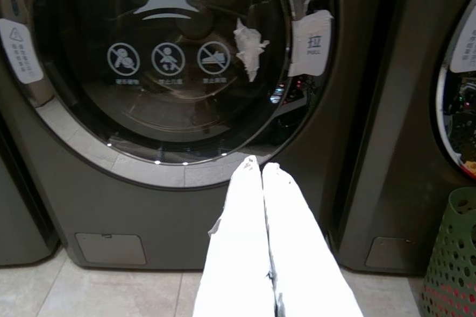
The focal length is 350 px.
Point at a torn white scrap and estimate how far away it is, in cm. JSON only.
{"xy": [308, 58], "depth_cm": 57.2}
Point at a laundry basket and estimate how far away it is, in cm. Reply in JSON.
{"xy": [466, 302], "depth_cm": 63.4}
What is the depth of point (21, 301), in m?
0.87
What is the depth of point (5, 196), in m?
0.79
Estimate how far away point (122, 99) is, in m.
0.62
